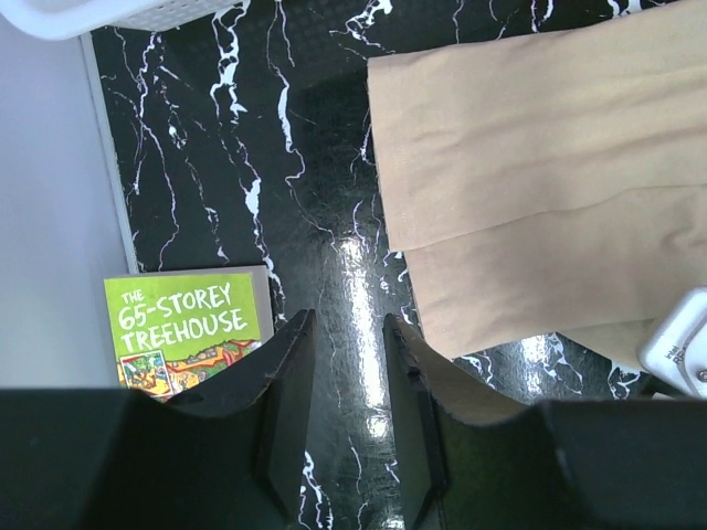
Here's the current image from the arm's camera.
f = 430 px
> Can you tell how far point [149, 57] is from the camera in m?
0.335
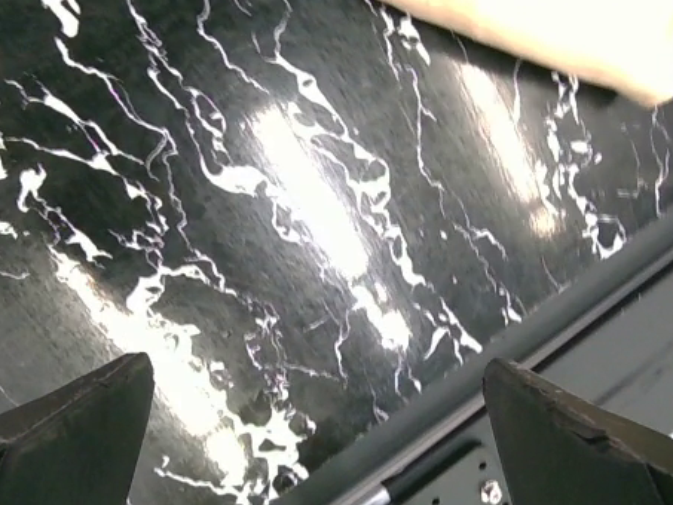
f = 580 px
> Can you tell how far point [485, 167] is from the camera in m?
0.362
